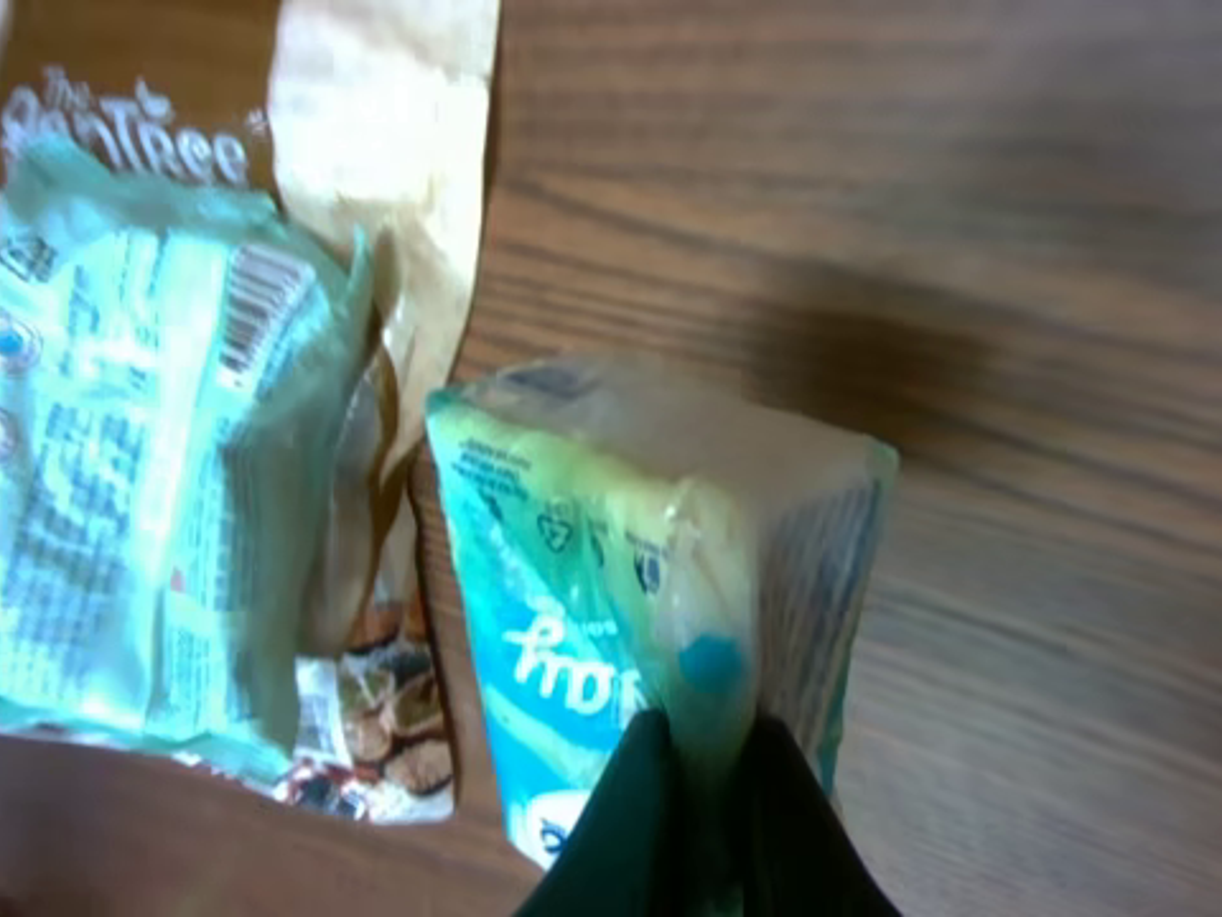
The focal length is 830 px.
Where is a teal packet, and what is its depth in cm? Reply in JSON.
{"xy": [171, 309], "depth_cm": 16.8}
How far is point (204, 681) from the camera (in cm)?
17.3
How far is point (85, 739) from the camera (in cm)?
18.5
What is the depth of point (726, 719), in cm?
8.1
